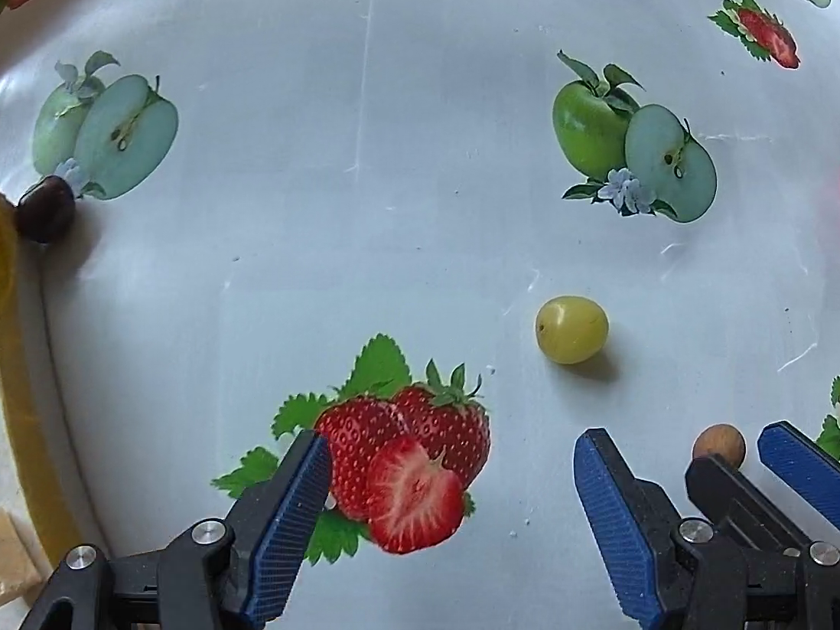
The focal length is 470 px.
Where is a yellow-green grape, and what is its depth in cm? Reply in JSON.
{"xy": [571, 326], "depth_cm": 15.6}
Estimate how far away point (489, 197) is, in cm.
18.1
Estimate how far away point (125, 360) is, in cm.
14.6
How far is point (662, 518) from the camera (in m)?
0.074
